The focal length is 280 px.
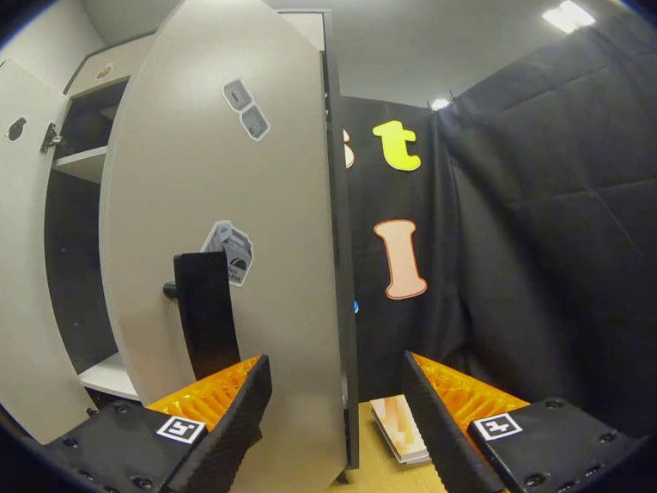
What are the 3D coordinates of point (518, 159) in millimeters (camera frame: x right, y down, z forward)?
(633, -328, 708)

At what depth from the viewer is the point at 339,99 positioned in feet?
1.073

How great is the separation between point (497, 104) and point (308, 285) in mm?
1017

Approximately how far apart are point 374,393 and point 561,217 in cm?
91.1

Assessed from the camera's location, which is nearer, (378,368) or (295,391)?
(295,391)

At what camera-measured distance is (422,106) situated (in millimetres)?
1171

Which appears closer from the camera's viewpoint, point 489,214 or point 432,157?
point 489,214

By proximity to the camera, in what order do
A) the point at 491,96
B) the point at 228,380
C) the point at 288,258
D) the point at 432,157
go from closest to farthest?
the point at 228,380
the point at 288,258
the point at 491,96
the point at 432,157

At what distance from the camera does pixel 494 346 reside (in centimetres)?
79.0

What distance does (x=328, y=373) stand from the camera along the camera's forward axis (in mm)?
322

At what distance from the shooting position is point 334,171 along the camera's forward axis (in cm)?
31.8

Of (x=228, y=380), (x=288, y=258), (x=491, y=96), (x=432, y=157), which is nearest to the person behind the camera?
(x=228, y=380)

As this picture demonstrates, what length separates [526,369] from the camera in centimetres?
64.3

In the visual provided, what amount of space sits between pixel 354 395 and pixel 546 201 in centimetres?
79.3

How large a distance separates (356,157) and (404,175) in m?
0.207

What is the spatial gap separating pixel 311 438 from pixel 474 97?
1.307 meters

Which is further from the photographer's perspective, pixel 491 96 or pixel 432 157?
pixel 432 157

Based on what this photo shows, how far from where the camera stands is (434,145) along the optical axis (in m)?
1.092

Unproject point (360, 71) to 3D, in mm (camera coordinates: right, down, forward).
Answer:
(155, -989, 1097)

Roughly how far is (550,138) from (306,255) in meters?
0.844

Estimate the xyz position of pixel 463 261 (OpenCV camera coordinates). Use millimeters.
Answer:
(520, 68, 962)

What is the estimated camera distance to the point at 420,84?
3.714 feet

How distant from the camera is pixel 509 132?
2.364 feet
